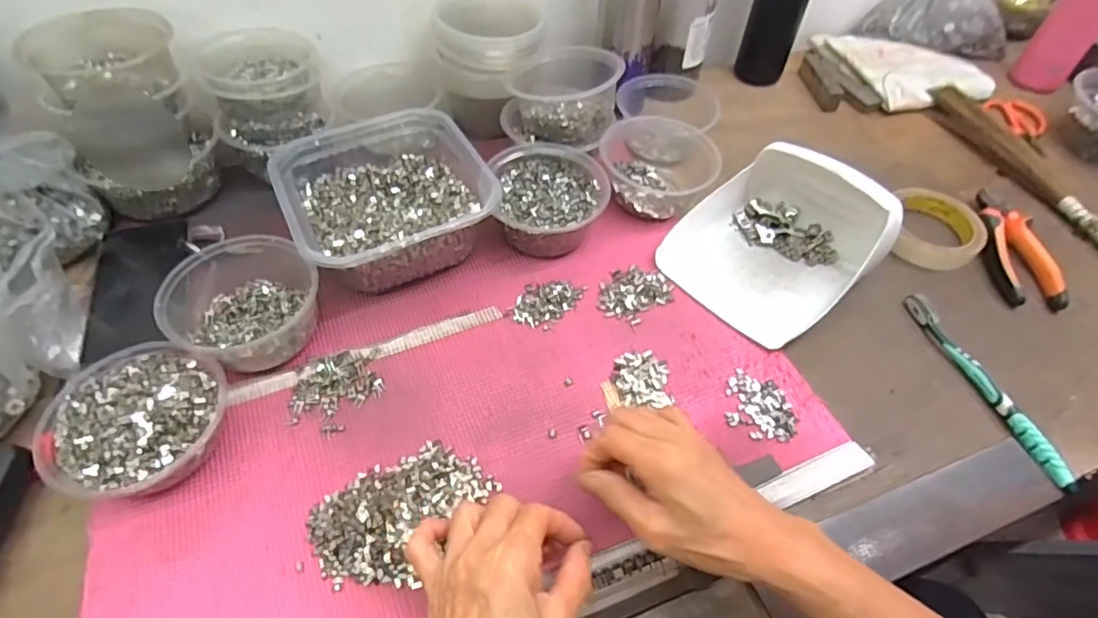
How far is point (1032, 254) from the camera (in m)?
0.55
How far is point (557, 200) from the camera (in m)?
0.52
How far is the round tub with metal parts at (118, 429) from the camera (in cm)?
40.5
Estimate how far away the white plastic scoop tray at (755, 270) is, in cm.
51.8
